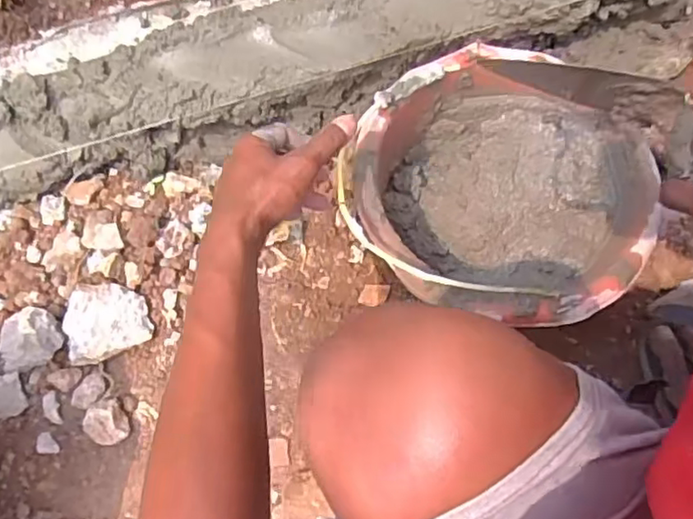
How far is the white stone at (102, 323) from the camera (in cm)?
71.8
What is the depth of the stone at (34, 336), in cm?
70.6
